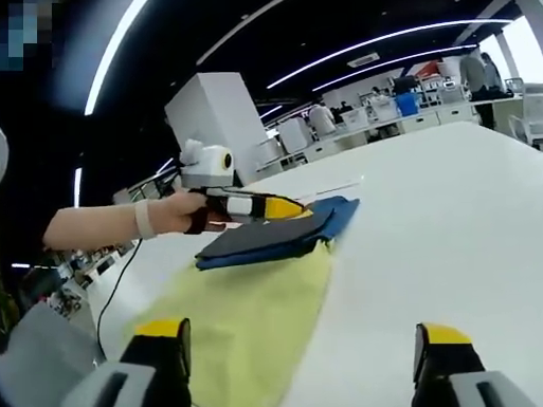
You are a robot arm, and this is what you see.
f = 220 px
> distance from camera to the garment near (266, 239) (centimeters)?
38.9
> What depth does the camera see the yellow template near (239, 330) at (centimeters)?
20.6
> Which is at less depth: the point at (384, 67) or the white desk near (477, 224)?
white desk near (477, 224)
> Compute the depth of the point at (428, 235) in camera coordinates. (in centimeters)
20.4
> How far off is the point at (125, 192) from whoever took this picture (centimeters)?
541.5
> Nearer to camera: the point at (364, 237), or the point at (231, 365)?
point at (231, 365)
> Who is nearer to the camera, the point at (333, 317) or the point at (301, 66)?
point at (333, 317)
